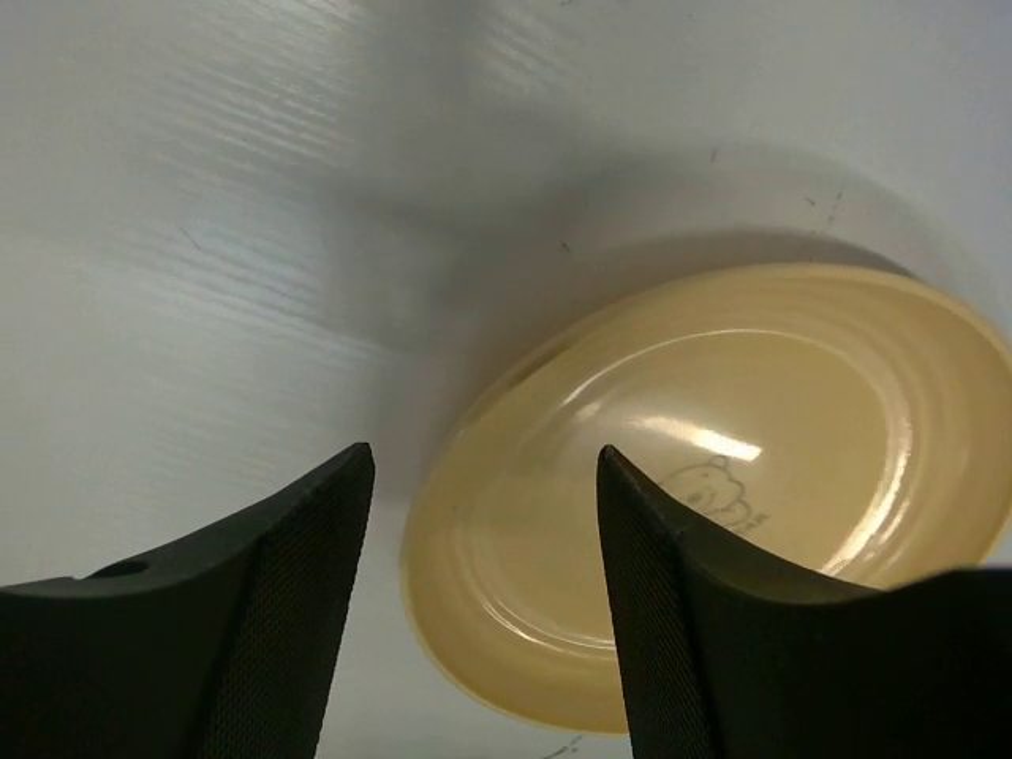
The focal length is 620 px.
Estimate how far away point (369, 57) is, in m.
0.14
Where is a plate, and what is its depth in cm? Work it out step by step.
Pixel: (819, 407)
Opposite edges: (411, 618), (998, 336)
Apparent span = √((998 - 411)² + (618 - 336)²) = 651 px
Physical span ≈ 18.4 cm
Depth = focal length × physical span / apparent span = 620 × 18.4 / 651 = 17.5 cm
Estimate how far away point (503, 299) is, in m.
0.17
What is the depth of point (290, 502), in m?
0.10
